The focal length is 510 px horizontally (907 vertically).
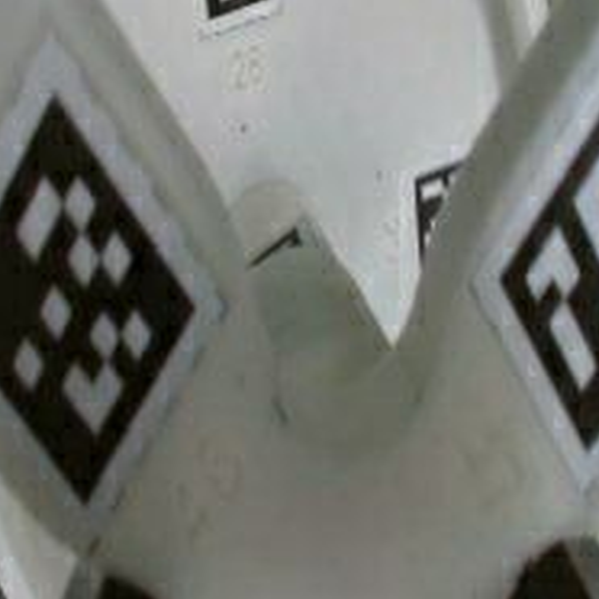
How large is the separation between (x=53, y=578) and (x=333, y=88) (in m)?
0.134

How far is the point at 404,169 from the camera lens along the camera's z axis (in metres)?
0.175

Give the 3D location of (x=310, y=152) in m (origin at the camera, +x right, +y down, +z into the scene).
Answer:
(0.004, -0.028, 0.169)

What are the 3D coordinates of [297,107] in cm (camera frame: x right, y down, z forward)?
(-0.1, -3.5, 16.7)

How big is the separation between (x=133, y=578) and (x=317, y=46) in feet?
0.409

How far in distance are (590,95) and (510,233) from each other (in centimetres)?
1.1

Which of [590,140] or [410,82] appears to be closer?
[590,140]

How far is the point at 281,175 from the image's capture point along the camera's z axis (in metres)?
0.169

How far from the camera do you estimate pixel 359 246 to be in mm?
177

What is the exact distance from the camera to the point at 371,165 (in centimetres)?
17.3

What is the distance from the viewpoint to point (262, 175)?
0.552 ft

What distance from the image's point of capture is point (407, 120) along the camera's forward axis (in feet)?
0.566

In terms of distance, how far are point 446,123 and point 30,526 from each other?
161mm

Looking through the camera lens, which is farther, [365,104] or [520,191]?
[365,104]

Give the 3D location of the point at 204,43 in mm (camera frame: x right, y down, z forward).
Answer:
(-30, -45, 159)

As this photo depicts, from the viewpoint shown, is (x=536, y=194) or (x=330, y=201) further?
(x=330, y=201)

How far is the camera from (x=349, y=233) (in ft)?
0.576

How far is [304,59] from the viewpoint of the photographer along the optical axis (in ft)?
0.540

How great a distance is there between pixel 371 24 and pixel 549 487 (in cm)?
12.2

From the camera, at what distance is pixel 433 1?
0.167 m
